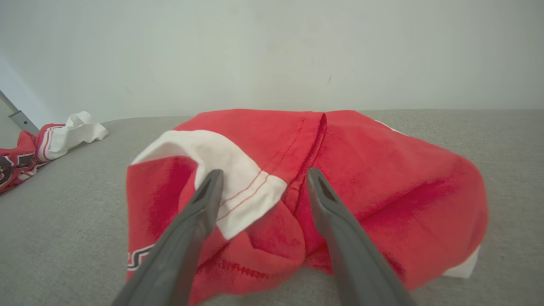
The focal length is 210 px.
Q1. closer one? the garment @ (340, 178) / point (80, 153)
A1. the garment @ (340, 178)

